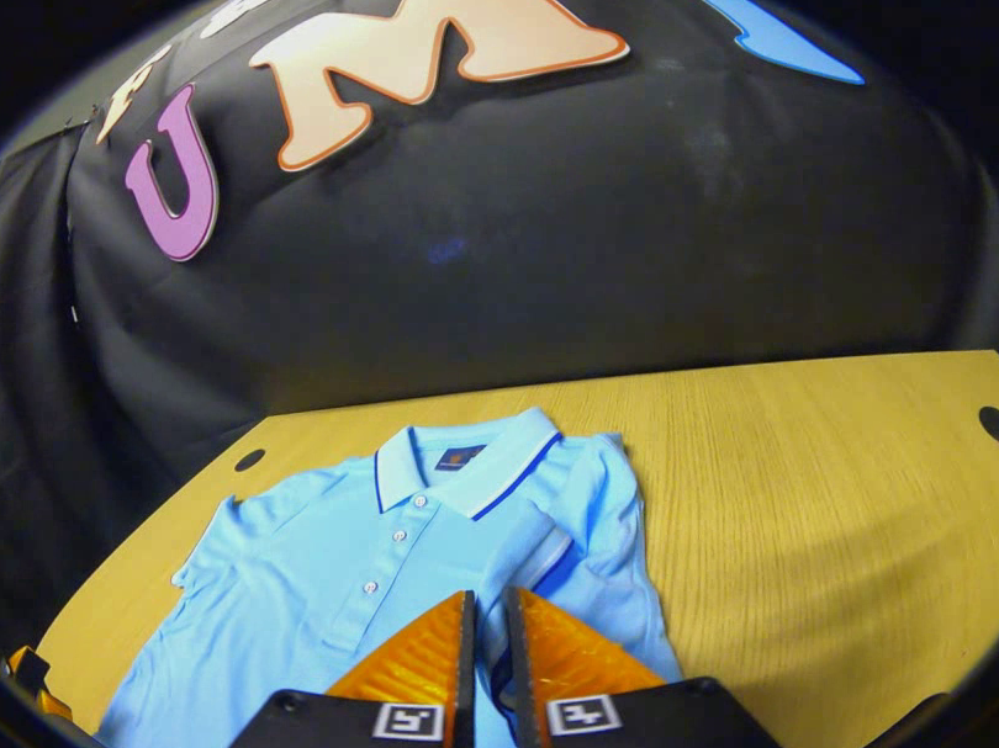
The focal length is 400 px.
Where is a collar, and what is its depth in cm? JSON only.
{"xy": [517, 438], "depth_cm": 32.4}
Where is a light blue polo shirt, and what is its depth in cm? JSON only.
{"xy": [490, 505], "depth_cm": 27.0}
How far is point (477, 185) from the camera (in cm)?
29.0
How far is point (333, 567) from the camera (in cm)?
25.4
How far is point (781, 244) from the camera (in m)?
0.243
